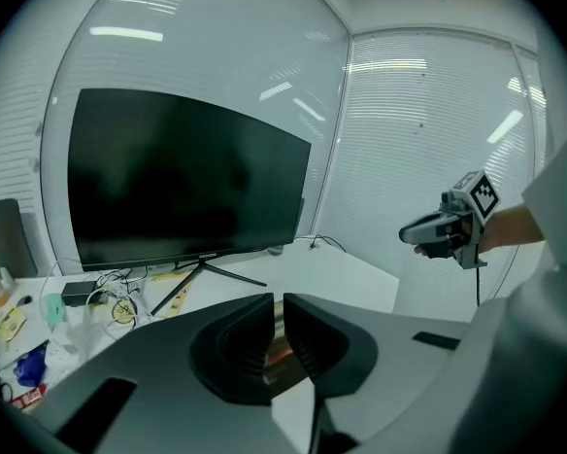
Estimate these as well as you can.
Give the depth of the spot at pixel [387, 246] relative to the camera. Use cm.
That's 70.2 cm.
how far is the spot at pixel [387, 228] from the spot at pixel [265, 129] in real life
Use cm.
Straight line: 75.8 cm.
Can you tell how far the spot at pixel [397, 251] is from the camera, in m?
I'd say 0.666 m.
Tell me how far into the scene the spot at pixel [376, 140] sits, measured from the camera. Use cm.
Its depth is about 67.5 cm.
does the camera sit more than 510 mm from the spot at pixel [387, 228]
yes
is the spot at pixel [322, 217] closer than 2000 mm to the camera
yes
